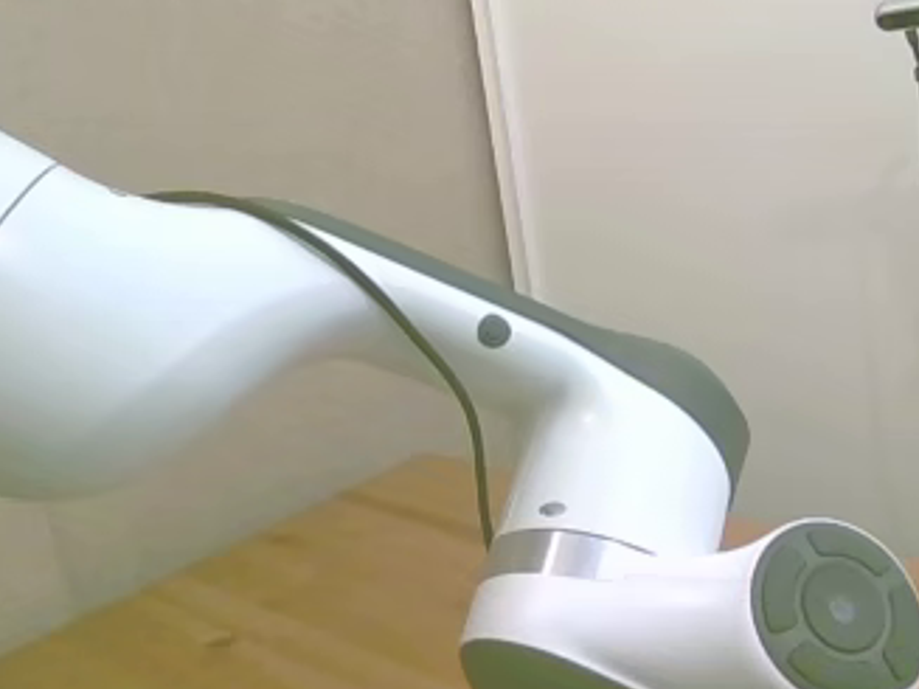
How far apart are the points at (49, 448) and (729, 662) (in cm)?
23.6
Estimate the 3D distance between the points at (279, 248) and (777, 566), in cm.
21.3
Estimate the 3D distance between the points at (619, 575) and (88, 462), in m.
0.190
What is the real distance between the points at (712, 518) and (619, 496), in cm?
4.7
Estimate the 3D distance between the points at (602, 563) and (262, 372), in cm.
14.6
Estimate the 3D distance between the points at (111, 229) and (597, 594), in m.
0.214
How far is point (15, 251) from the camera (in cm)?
33.0
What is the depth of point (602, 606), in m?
0.410
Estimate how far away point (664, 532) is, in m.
0.439
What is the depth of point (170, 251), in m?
0.365
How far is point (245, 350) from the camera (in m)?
0.377
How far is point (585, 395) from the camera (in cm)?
46.8
